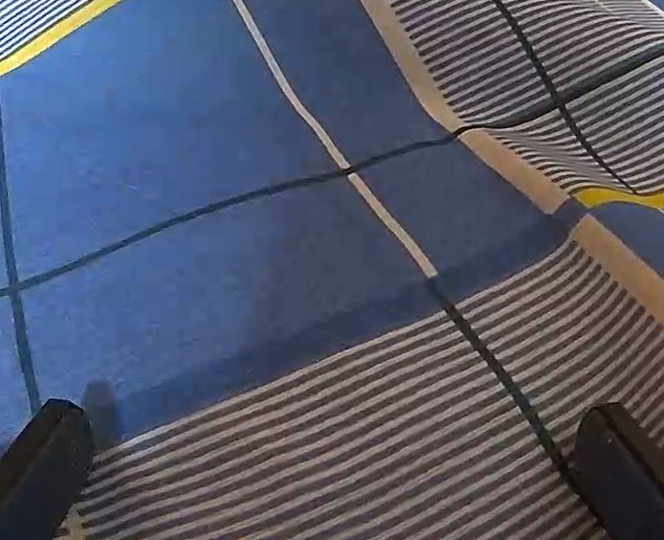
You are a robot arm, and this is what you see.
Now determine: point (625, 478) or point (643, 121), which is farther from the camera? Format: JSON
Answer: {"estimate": "point (643, 121)"}
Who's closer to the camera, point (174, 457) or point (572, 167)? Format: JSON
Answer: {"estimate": "point (174, 457)"}
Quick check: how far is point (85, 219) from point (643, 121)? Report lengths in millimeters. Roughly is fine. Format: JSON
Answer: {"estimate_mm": 172}
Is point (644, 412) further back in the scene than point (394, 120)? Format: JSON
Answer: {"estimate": false}
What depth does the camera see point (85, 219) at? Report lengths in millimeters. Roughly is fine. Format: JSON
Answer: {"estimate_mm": 149}
